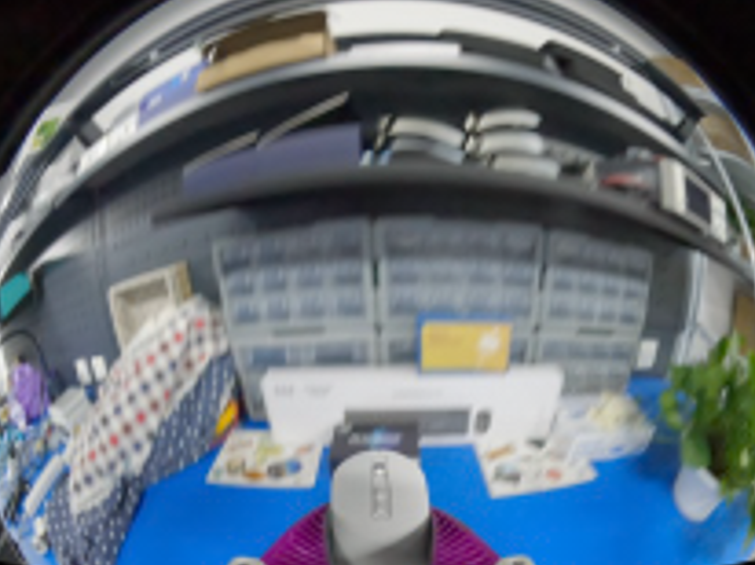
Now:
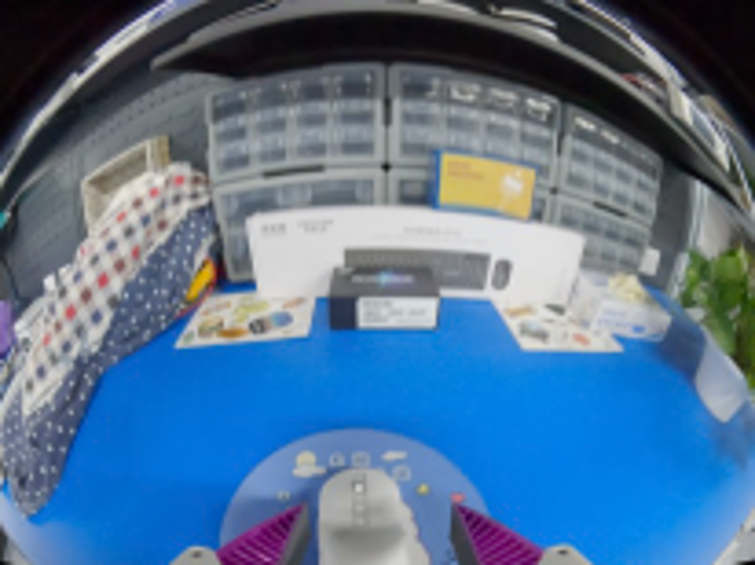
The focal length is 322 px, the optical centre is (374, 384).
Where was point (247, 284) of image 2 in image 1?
[265, 424]
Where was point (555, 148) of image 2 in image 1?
[537, 285]
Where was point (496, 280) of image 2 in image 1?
[478, 425]
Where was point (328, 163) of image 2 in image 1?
[327, 324]
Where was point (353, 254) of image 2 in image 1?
[351, 415]
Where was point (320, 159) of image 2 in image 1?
[320, 321]
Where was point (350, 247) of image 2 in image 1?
[348, 408]
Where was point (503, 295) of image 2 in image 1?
[485, 438]
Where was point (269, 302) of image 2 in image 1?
[284, 446]
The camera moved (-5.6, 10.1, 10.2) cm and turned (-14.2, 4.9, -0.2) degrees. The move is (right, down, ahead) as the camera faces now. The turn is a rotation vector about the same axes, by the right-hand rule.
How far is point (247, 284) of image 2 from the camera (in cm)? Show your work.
In image 1: (265, 424)
Lens distortion: too large to triangulate
Estimated depth ≈ 53.5 cm
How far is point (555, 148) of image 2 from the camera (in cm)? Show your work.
In image 1: (537, 285)
Lens distortion: too large to triangulate
Estimated depth ≈ 34.8 cm
